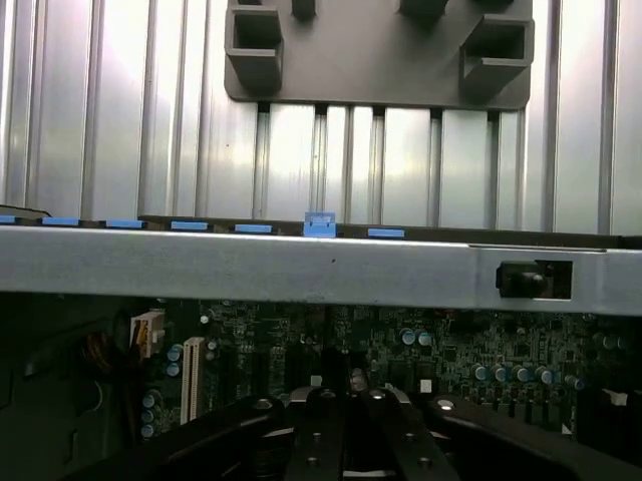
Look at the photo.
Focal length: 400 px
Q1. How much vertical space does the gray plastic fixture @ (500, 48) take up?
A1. It stands 5 cm high.

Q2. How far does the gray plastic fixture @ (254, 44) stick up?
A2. I'd say 5 cm.

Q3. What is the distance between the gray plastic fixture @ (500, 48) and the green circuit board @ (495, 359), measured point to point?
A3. roughly 20 cm

